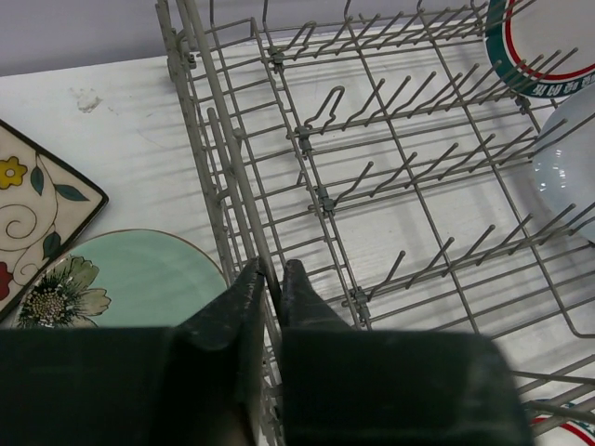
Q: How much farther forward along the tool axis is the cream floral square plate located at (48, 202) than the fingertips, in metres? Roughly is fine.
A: Roughly 0.17 metres.
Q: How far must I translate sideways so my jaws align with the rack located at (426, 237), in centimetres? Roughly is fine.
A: Approximately 16 centimetres to the right.
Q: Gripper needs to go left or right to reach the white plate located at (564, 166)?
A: Hmm, right.
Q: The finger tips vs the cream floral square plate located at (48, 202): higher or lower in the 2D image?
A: In the 2D image, the finger tips appear lower than the cream floral square plate located at (48, 202).
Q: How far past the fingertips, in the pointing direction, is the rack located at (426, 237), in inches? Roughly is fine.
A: I'd say 7 inches.
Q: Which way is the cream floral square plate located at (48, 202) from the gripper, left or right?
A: Pretty sure it's left.
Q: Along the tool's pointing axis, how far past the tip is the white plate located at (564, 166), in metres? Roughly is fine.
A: Around 0.24 metres to go.
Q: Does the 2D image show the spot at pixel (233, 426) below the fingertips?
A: Yes.
